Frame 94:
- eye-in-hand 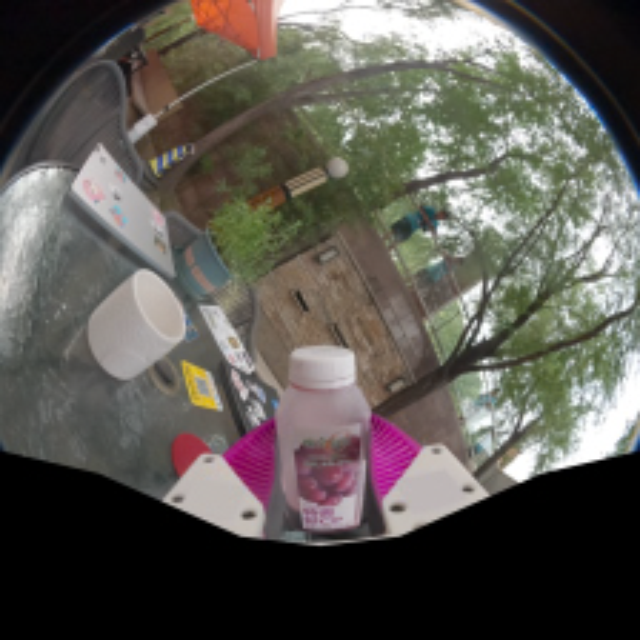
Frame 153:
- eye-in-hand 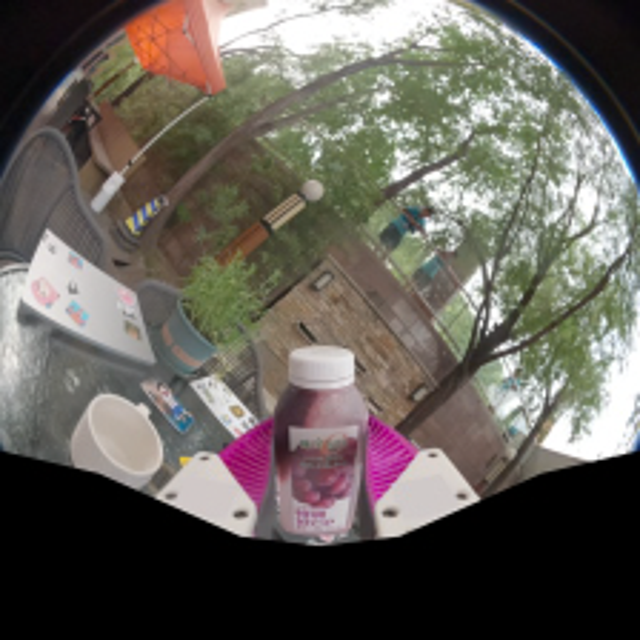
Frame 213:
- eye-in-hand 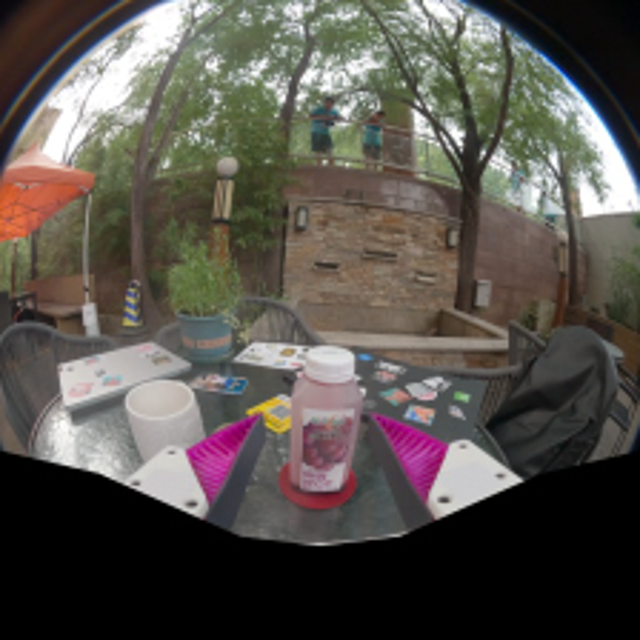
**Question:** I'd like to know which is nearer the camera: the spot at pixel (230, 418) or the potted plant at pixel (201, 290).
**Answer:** the spot at pixel (230, 418)

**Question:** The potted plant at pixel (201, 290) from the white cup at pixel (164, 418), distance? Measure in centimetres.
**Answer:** roughly 38.6 cm

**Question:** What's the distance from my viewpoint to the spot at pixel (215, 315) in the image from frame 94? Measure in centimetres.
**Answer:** roughly 63.8 cm

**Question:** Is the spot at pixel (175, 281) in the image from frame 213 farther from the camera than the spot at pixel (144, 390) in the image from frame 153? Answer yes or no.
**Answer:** yes

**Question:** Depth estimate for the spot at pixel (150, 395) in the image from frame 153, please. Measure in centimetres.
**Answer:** roughly 34.9 cm

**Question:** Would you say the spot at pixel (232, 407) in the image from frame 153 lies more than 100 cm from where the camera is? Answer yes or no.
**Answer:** no

